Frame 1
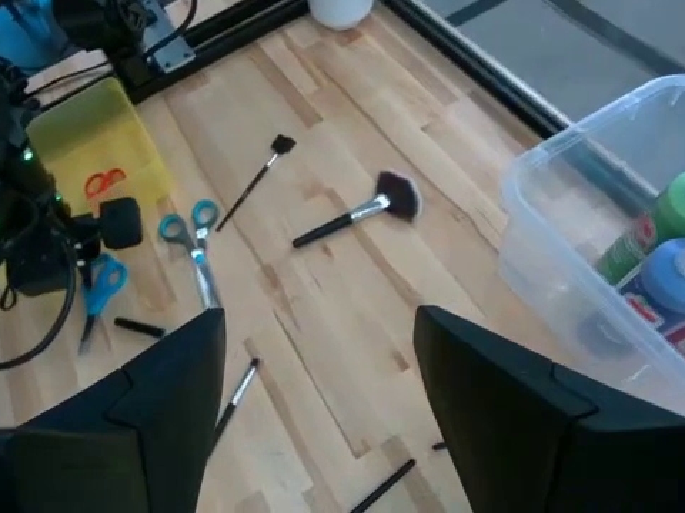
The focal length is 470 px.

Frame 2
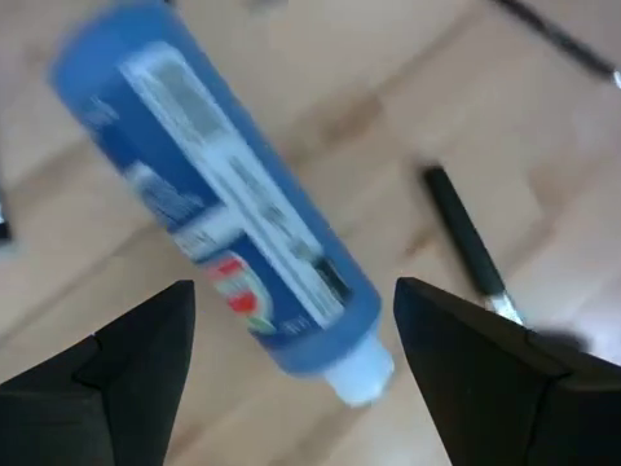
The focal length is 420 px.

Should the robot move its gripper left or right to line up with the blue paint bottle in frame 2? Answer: Left
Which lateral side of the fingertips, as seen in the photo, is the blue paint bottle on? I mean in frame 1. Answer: Right
